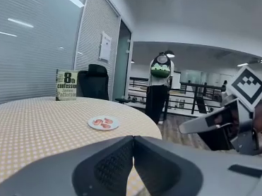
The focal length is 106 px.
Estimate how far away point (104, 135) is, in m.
0.396
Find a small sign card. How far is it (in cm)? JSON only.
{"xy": [66, 85], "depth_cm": 79.7}
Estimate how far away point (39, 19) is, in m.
0.704
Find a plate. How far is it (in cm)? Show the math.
Location: (94, 125)
Endpoints: (88, 123), (119, 123)
Size in the image = 119 - 88 = 31 px
True size ≈ 14.6 cm
Distance from the camera = focal length · true size / size in the image = 106 · 14.6 / 31 = 49.9 cm
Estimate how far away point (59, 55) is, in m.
1.006
